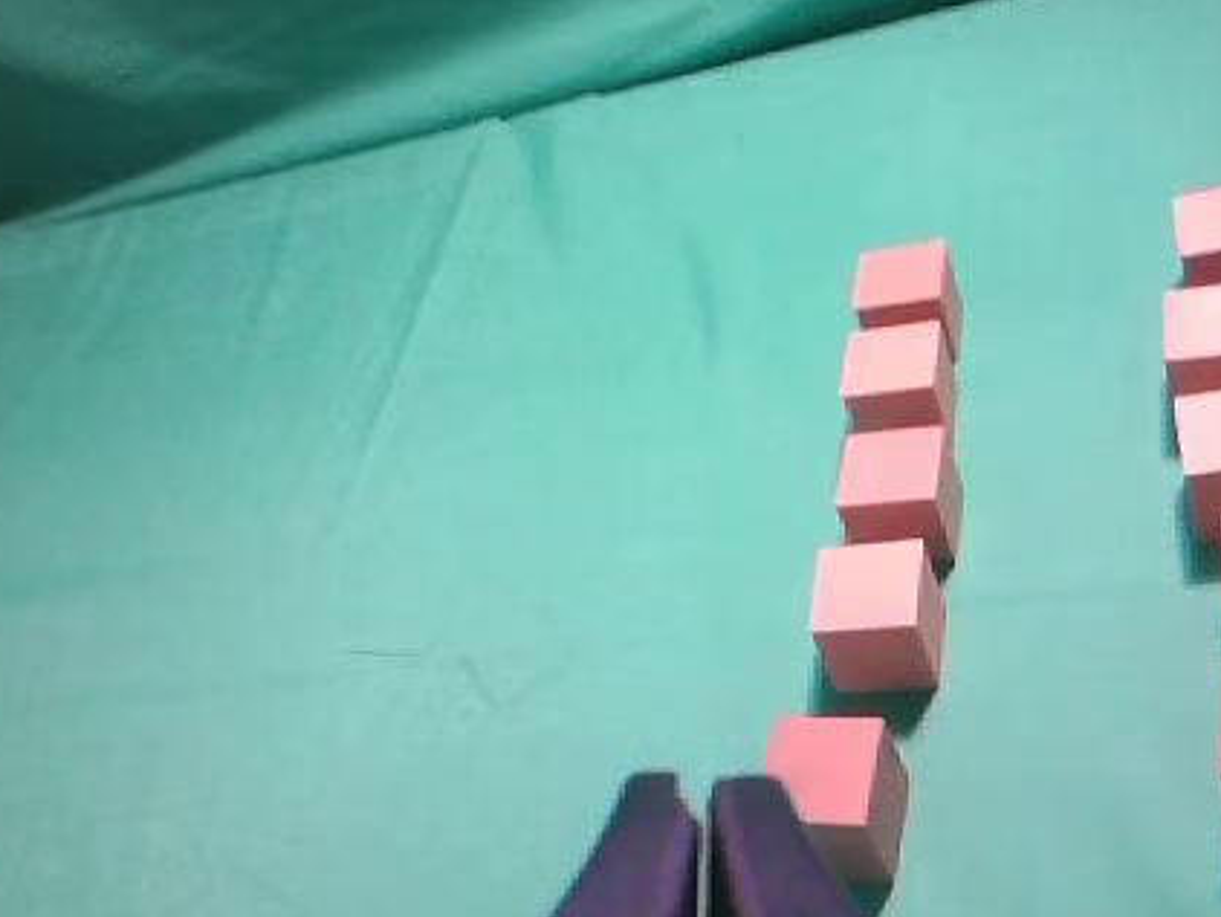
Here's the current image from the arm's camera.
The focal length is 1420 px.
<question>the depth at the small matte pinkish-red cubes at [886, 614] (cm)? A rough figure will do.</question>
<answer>38 centimeters</answer>
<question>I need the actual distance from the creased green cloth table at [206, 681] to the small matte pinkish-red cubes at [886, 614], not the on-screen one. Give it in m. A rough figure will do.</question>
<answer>0.25 meters</answer>
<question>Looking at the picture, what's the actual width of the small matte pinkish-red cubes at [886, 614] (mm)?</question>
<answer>38 millimeters</answer>
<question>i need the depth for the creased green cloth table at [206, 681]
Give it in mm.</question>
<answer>495 millimeters</answer>
